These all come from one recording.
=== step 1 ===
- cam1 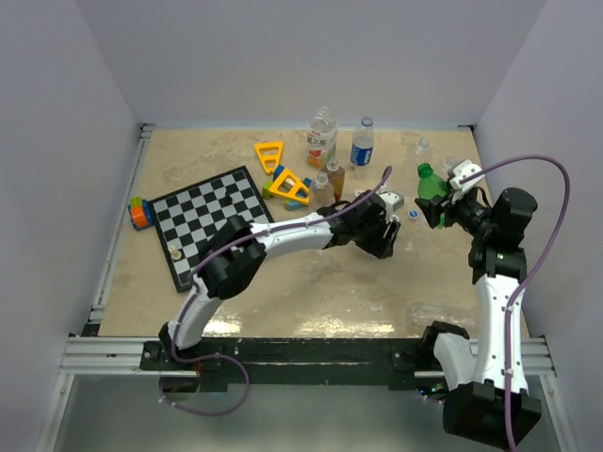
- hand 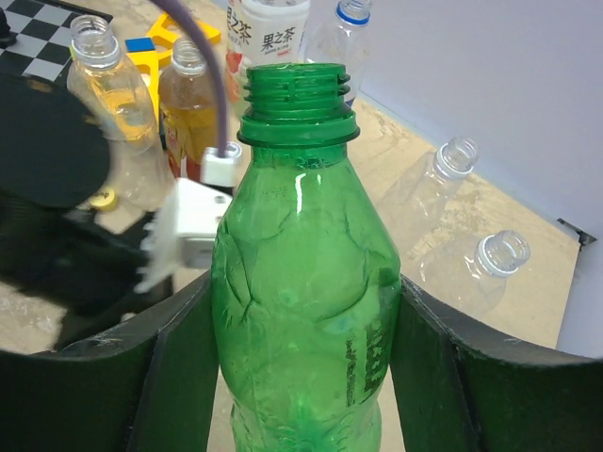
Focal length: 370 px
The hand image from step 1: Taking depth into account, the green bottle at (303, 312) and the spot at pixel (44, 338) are 36 cm apart.
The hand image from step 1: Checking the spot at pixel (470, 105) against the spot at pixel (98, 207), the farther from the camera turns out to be the spot at pixel (470, 105).
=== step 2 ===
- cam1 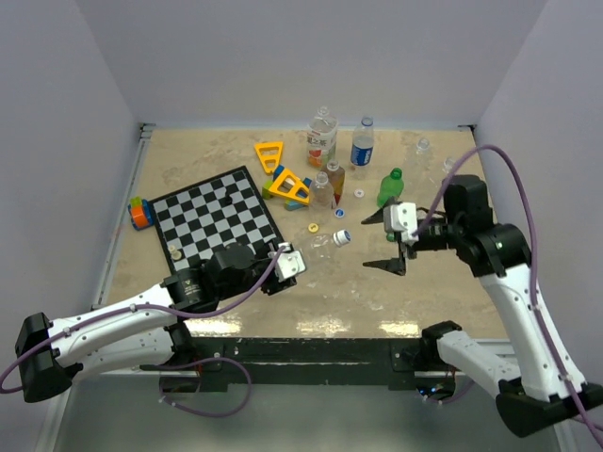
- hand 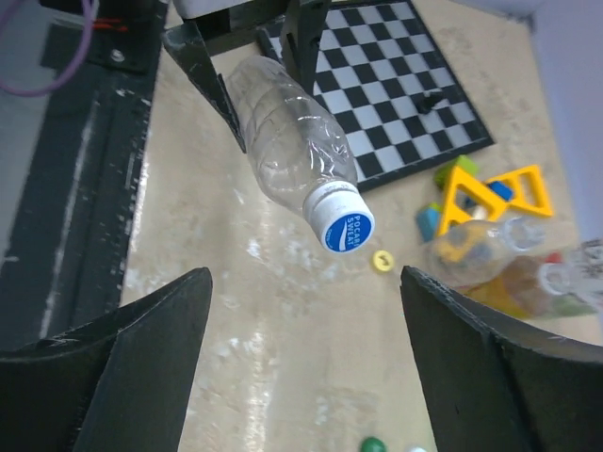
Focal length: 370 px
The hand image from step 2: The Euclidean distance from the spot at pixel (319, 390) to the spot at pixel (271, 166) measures 31 cm.
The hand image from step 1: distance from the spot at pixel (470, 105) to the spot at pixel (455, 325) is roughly 55 cm
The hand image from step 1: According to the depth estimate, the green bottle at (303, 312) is 10 cm from the camera.
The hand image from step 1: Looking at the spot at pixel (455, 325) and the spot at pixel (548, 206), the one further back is the spot at pixel (548, 206).
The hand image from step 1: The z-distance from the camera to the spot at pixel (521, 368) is 5 cm.
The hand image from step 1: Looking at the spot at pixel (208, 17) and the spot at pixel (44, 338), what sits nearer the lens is the spot at pixel (44, 338).
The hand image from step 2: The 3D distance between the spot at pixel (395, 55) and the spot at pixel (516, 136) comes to 27 cm.
